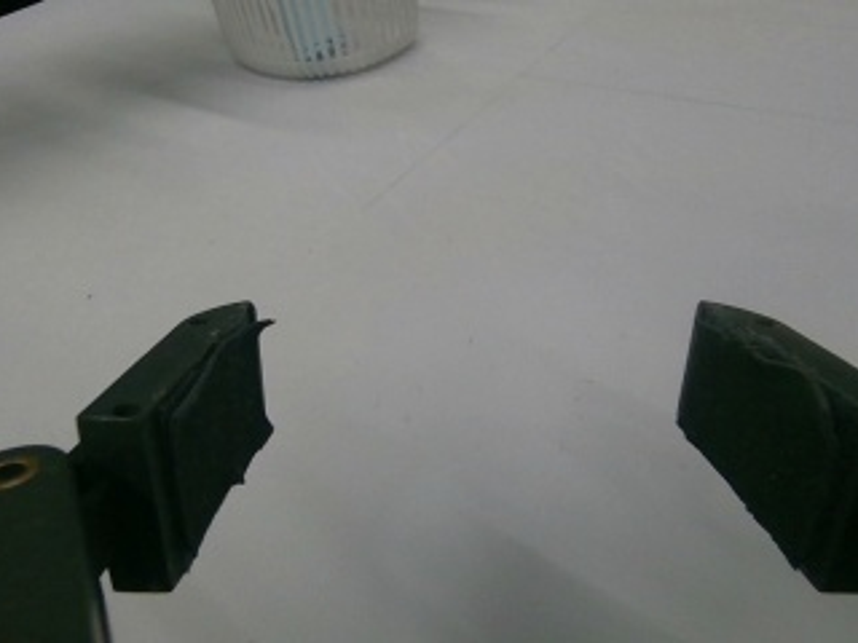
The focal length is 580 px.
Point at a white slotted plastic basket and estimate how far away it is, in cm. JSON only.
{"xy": [293, 38], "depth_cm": 31.0}
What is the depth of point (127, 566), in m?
0.072
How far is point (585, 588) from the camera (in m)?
0.126
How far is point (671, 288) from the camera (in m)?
0.184
